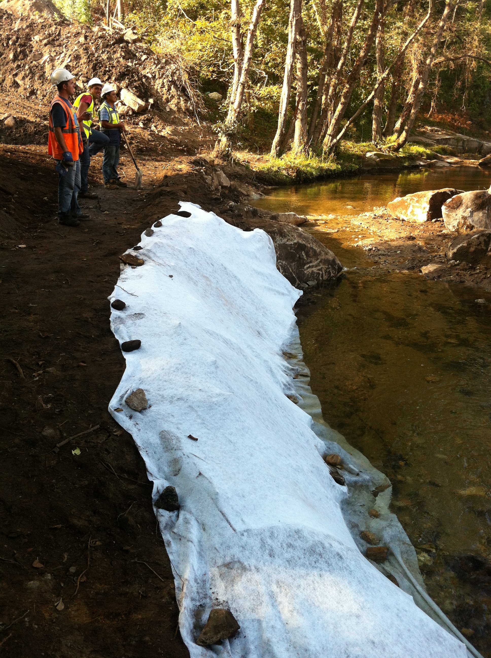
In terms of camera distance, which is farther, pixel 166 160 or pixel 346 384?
pixel 166 160

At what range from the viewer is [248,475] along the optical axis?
2432 mm

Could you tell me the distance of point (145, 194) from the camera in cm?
831

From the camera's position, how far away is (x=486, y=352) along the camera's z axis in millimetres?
5156

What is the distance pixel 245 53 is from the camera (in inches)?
544

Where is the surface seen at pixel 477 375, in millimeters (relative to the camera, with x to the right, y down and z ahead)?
(2207, 442, 4645)

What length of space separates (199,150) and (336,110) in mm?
6553

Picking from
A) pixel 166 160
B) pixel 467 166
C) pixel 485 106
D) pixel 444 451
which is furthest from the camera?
pixel 485 106

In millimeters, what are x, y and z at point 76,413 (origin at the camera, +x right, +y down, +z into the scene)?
(-944, 471, 2740)

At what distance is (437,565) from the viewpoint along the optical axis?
2.70 metres

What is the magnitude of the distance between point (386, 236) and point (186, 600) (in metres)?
8.47

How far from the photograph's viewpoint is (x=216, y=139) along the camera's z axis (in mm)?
16453

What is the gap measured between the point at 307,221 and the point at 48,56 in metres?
12.5

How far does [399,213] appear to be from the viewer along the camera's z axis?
10.8m

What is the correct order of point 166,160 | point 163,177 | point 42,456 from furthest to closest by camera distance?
point 166,160, point 163,177, point 42,456

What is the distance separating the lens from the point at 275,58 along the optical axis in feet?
59.6

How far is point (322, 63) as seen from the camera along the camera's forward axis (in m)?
18.2

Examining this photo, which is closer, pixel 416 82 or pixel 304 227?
pixel 304 227

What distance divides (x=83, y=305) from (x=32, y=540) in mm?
2110

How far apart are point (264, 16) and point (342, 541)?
65.2ft

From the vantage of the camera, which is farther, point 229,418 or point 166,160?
point 166,160

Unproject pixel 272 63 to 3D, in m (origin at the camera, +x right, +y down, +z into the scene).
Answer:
(1.00, -9.83, 18.11)

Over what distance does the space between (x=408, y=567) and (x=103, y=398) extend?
1942 mm
